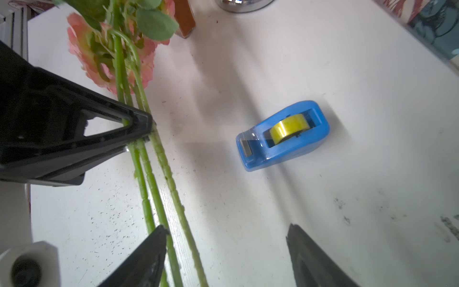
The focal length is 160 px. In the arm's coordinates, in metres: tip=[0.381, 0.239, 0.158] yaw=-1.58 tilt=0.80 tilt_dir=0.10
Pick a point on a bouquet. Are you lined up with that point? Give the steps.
Bouquet: at (81, 56)
Spot straight below the gripper: (240, 214)
Offset right in the image: about -0.138 m
Offset up in the image: about 0.133 m
Image right, in the arm's axes = (cos(yaw), sin(yaw)) = (cos(-1.58), sin(-1.58)) = (-0.009, -1.000)
Image up, in the arm's axes = (-sin(yaw), cos(yaw)) = (1.000, -0.009)
Move = offset right * image right + offset up * image up = -0.138 * (-0.009, -1.000) + 0.133 * (1.000, -0.009) = (0.134, 0.137) m
New position = tip + move = (0.381, 0.239) + (0.134, 0.137) = (0.515, 0.376) m
Distance to move = sqrt(0.134^2 + 0.137^2) = 0.192 m
Lined up (within 0.02 m)? 0.192 >= 0.02, so no
